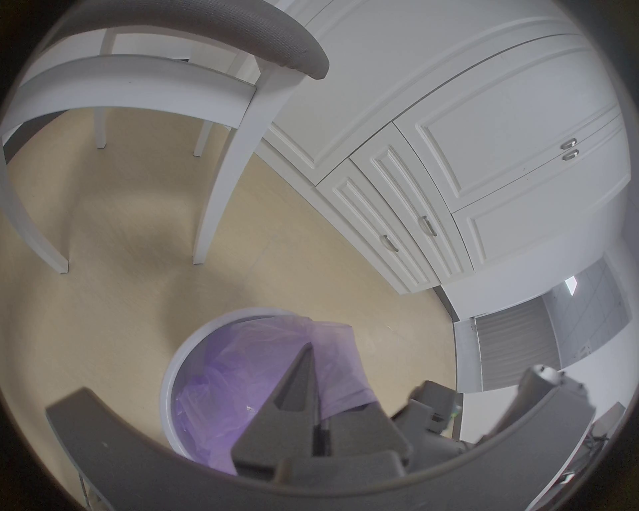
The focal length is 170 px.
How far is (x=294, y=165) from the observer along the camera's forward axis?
615 mm

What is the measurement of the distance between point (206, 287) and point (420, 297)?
4.703ft

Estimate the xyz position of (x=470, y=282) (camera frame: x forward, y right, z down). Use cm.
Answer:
(138.9, 153.0, 26.6)

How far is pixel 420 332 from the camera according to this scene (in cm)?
103.1

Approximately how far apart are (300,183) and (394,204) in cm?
37.9

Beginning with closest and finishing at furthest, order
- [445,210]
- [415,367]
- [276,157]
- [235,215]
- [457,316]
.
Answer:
[235,215] < [445,210] < [276,157] < [415,367] < [457,316]

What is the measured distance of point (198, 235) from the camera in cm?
26.5

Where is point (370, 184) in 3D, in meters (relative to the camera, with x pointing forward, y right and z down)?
(0.580, 0.184, -0.259)

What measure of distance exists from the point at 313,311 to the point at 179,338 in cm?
37.2

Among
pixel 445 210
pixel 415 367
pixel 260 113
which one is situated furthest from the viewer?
pixel 415 367

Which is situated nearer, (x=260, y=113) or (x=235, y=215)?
(x=260, y=113)

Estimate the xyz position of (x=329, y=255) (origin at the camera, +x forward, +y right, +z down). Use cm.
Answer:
(68.9, 4.0, -0.6)

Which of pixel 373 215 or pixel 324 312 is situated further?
pixel 373 215

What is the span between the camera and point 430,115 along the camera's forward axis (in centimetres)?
35.7

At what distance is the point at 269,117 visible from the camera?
0.121 metres

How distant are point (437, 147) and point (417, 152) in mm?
69

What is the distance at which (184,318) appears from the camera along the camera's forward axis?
0.296 meters

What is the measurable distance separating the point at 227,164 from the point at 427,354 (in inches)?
57.67

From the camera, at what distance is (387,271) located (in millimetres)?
873

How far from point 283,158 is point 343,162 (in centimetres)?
23.9

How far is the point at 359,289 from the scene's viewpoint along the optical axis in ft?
2.416

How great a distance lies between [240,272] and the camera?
1.401 ft

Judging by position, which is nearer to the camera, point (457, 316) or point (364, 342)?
point (364, 342)
